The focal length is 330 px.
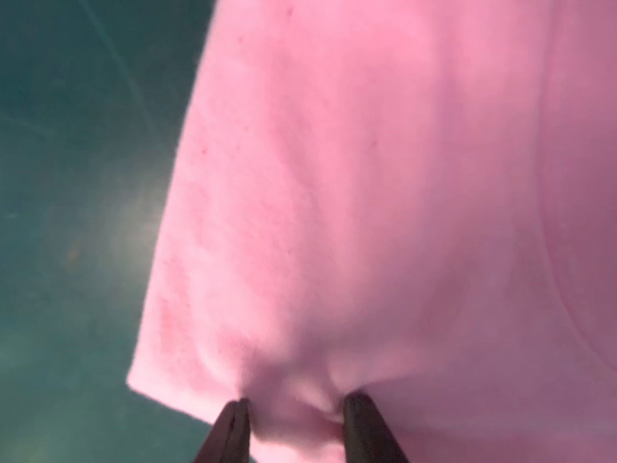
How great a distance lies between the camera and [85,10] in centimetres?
8.6

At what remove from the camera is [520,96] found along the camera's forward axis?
7.0cm

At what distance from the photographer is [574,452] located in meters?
0.09

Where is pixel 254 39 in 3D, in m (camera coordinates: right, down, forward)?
(-0.012, -0.039, 0.073)

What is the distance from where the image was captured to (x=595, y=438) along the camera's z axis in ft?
0.29

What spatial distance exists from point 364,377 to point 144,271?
7.5cm

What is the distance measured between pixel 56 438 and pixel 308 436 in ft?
0.41

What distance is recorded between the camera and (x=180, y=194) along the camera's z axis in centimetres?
8.7

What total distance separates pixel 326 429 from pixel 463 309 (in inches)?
1.92

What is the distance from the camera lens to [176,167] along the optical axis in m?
0.09

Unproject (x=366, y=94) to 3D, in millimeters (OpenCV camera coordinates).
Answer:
(12, -27, 72)

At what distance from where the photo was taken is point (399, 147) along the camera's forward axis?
0.245ft

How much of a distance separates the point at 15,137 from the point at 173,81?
6.0 centimetres

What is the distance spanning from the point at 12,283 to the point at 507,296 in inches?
6.37

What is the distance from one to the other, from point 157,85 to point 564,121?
3.72 inches

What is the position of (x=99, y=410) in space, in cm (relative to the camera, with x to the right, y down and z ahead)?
(-8.6, 6.8, 13.0)

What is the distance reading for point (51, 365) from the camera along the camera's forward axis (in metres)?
0.13

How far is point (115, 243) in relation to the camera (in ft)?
0.34
